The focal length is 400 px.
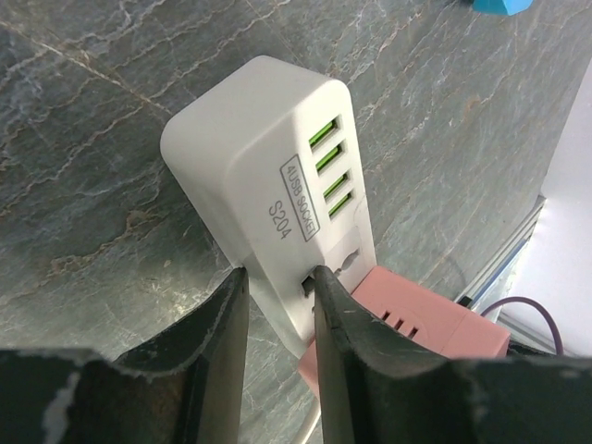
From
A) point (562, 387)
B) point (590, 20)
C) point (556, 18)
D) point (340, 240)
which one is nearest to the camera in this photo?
point (562, 387)

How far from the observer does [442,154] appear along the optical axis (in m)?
0.255

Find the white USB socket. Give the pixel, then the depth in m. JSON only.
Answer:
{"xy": [255, 157], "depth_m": 0.100}

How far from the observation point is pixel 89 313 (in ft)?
0.398

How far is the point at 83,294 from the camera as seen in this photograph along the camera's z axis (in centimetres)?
11.7

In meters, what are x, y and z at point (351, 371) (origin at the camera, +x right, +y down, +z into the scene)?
(0.009, 0.024, 0.064)

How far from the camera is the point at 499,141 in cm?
32.4

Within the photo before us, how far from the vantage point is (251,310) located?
0.600 feet

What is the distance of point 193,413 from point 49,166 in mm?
73

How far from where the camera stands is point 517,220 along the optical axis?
0.510m

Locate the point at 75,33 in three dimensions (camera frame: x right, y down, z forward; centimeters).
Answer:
(-4.9, -4.2, 8.6)

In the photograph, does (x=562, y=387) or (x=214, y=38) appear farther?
(x=214, y=38)

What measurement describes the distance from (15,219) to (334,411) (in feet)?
0.286

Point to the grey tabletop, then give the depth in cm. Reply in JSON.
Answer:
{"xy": [24, 185], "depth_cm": 9.3}

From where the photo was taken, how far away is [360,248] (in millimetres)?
161

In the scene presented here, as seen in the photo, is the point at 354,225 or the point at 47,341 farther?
the point at 354,225

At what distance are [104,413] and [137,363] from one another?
33 mm

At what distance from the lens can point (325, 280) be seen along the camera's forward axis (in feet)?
0.406
